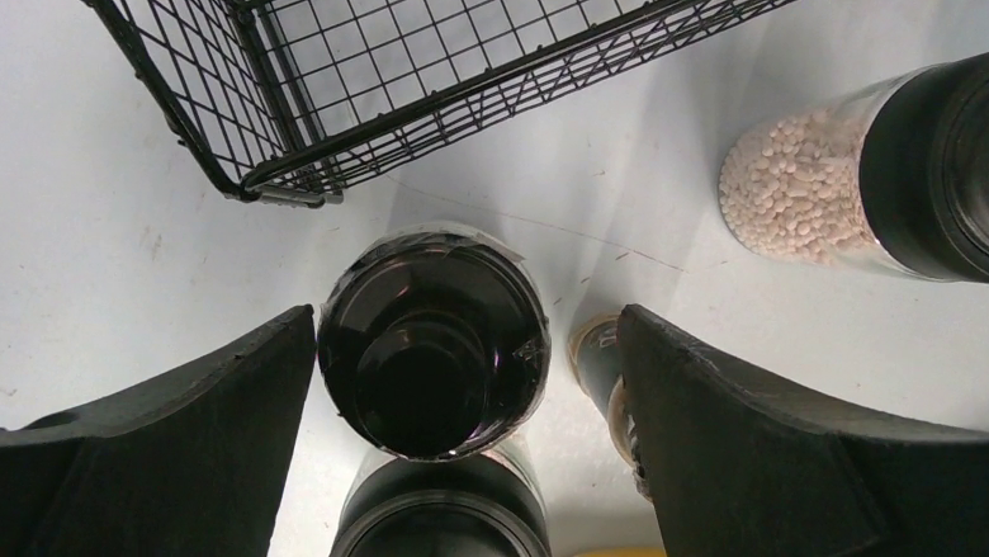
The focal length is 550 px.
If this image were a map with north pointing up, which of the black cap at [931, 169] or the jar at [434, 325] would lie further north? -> the black cap
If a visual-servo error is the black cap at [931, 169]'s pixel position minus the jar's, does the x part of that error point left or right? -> right
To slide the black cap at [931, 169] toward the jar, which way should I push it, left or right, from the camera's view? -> left
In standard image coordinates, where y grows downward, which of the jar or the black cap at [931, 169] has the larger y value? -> the jar
